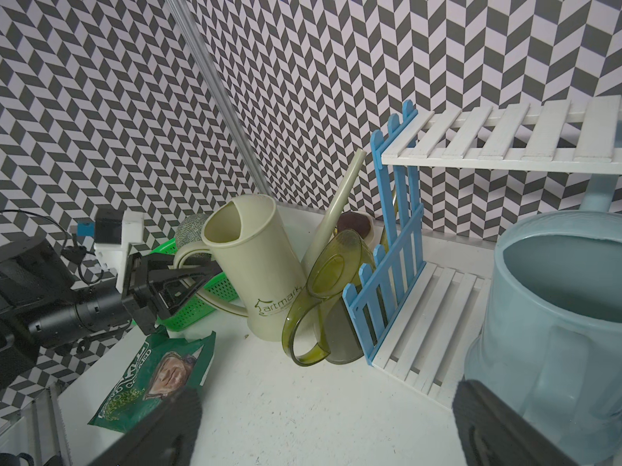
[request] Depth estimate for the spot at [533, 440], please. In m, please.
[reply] 0.063 m
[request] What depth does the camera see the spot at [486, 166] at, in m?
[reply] 0.221 m
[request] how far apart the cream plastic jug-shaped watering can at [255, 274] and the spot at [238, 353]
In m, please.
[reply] 0.237 m
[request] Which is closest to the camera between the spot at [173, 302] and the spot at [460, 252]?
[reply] the spot at [173, 302]
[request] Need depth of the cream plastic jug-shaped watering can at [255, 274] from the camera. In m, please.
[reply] 0.317 m
